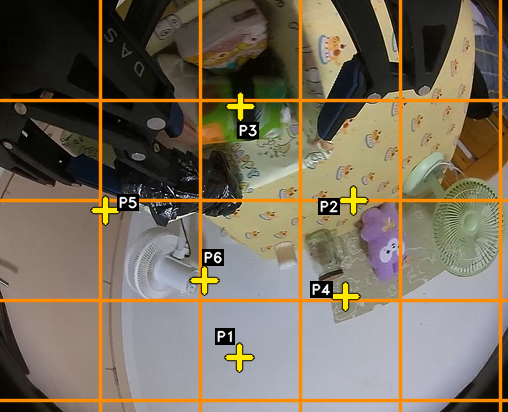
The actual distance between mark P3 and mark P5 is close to 1.202 m.
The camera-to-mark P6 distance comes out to 0.713 m.
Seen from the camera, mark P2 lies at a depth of 0.428 m.
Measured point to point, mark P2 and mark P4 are 0.304 m apart.
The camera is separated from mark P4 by 0.481 m.
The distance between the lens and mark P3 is 0.129 m.
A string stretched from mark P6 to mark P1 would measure 0.342 m.
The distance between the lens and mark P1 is 0.486 m.
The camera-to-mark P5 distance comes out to 0.933 m.
